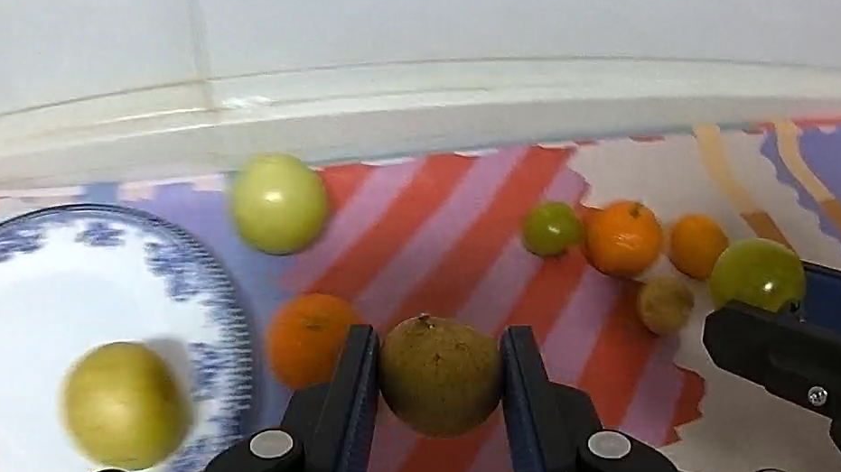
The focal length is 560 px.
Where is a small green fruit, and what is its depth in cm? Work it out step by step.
Position in the image: (553, 228)
Opposite edges: (521, 230), (582, 230)
Size in the image = 582 - 521 = 61 px
Real size ~ 3.1 cm
Distance = focal length * real size / size in the image = 560 * 3.1 / 61 = 28.5 cm
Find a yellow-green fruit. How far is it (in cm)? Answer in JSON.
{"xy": [125, 404], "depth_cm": 15.6}
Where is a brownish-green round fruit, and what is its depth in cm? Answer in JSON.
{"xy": [440, 375], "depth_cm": 10.3}
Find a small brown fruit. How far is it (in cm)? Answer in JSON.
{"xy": [665, 304], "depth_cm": 23.6}
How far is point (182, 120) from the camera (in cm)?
27.2
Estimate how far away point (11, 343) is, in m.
0.202
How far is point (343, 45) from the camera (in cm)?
27.8
